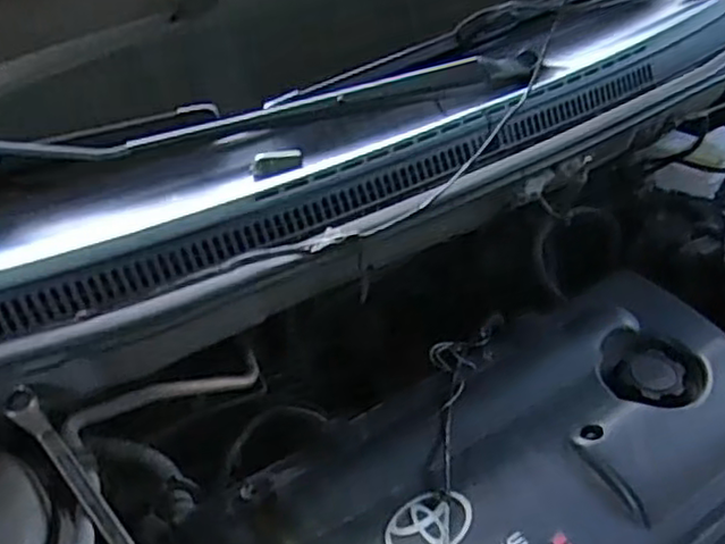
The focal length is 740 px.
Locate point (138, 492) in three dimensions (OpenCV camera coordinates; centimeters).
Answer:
(-23.6, 23.4, 78.9)

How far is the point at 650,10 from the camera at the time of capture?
0.92m

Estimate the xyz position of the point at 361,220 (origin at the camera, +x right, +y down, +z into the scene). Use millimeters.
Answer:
(0, -43, 635)

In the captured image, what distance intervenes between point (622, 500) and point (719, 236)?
43.9 cm

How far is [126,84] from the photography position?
26.52 inches

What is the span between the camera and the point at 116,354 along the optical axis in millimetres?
611

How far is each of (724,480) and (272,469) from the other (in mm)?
413

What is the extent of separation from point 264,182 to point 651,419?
0.42 meters

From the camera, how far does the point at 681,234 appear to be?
0.94 metres

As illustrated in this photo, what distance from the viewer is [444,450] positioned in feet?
2.11

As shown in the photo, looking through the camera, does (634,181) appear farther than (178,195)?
Yes

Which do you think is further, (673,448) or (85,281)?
(673,448)

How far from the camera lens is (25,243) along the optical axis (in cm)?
63.7

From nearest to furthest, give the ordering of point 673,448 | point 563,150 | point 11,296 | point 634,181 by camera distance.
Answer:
point 11,296 → point 673,448 → point 563,150 → point 634,181

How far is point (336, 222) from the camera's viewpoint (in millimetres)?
655

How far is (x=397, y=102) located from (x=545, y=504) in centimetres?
40.8

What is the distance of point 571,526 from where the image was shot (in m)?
0.60

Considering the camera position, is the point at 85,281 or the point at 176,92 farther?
the point at 176,92

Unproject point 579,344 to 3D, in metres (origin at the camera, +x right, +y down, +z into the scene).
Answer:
(0.225, 0.076, 0.752)

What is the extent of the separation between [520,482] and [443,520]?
0.259 ft

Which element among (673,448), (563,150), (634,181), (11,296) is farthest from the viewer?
(634,181)

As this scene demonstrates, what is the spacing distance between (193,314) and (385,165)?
21.4 centimetres

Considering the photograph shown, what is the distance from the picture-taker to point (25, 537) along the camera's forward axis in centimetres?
56.1
